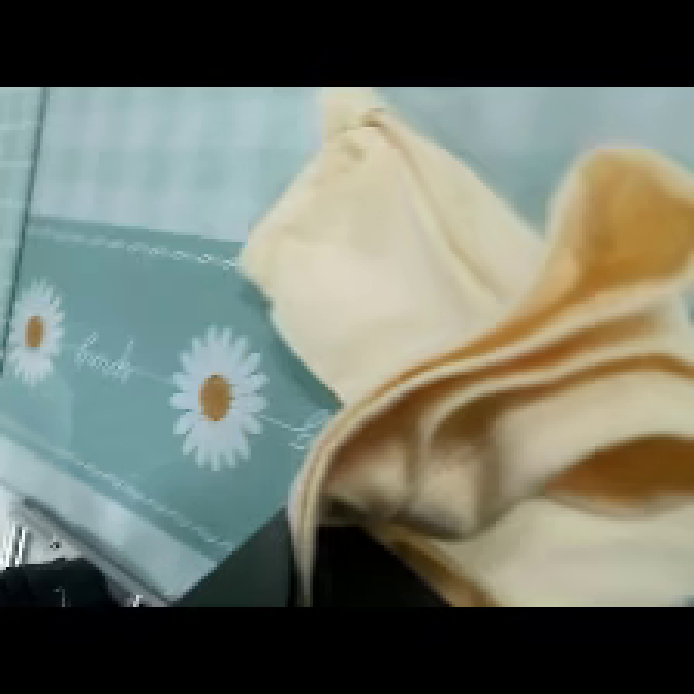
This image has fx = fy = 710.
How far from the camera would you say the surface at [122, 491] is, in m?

approx. 0.679 m

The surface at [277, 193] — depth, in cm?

approx. 56.7 cm

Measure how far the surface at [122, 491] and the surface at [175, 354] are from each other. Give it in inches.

approx. 5.7 in

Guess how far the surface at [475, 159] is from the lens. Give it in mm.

approx. 451 mm

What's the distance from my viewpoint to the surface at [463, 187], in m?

approx. 0.446 m

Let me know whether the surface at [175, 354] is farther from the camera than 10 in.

yes

